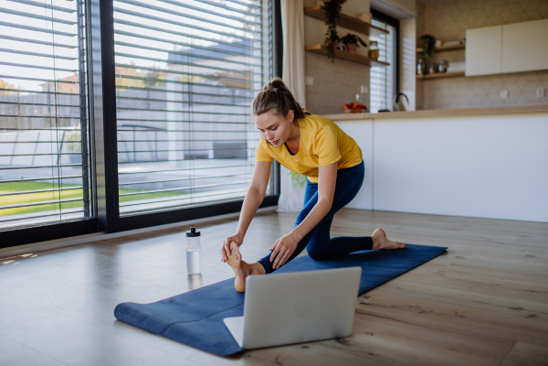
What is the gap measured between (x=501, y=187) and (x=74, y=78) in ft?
10.2

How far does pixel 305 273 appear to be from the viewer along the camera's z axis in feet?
4.30

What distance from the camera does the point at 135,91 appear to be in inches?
127

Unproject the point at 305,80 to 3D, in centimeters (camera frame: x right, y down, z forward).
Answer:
(30, -97, 453)

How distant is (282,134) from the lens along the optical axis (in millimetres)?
1789

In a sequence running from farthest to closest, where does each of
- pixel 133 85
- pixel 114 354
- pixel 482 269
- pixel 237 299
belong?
pixel 133 85, pixel 482 269, pixel 237 299, pixel 114 354

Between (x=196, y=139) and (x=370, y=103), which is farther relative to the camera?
(x=370, y=103)

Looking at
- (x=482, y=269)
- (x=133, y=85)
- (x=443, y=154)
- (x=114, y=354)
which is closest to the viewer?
(x=114, y=354)

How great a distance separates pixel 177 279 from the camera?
2.09 metres

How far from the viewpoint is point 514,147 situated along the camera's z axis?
3.55 meters

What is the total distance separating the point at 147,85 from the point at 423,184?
2.30 metres

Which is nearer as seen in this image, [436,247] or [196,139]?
[436,247]

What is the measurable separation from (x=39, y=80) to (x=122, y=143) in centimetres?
62

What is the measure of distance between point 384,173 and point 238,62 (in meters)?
1.56

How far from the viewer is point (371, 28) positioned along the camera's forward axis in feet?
17.3

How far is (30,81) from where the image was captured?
2723mm

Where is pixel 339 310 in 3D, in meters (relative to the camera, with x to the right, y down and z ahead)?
(0.19, 0.37, 1.40)

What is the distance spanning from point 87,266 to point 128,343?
1.05 m

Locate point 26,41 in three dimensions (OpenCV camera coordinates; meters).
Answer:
(-1.39, -0.79, 2.68)

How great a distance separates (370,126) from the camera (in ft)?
13.7

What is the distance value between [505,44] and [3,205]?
18.1 feet

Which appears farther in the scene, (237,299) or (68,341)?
(237,299)

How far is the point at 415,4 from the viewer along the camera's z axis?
20.4 feet
